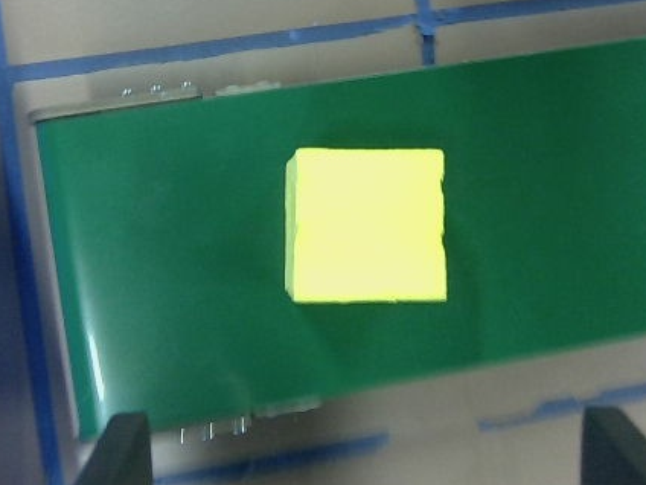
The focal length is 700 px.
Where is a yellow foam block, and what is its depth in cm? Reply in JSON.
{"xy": [364, 209], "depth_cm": 31.6}
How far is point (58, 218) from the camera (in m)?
0.326
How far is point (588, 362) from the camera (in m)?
0.406
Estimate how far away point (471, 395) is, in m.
0.400
